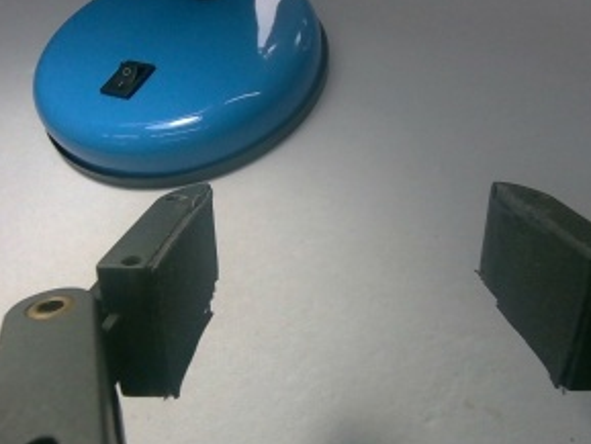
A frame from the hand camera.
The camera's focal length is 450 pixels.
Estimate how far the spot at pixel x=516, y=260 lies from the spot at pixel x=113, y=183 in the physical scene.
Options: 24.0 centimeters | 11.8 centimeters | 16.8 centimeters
16.8 centimeters
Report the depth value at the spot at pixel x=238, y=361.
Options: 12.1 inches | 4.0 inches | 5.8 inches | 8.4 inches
5.8 inches
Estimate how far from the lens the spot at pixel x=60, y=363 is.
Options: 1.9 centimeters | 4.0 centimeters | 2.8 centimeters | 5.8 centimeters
5.8 centimeters
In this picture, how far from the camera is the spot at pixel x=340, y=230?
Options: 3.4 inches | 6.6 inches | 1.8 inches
6.6 inches
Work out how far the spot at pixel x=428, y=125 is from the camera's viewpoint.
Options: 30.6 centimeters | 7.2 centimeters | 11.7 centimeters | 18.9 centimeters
18.9 centimeters
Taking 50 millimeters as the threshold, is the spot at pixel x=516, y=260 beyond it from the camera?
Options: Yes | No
Yes
